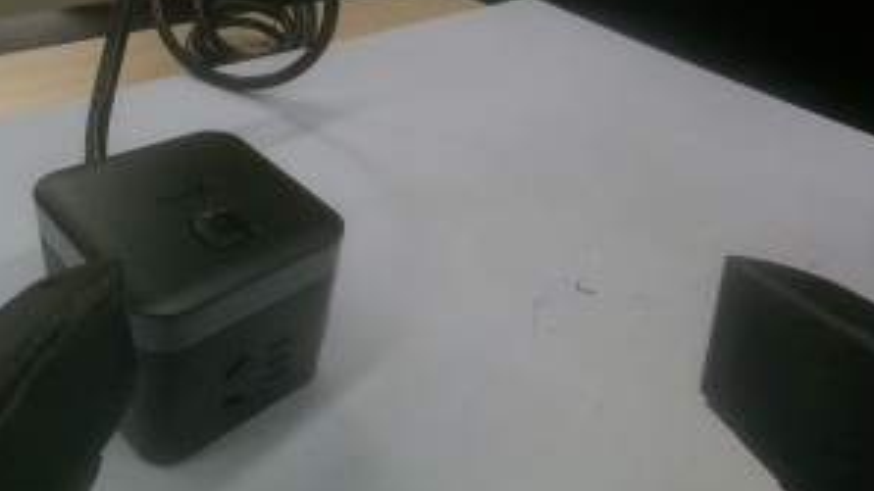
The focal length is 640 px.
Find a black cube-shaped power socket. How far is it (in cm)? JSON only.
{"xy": [219, 233], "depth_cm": 15.0}
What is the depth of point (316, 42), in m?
0.302
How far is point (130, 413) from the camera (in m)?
0.157
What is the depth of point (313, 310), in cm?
16.9
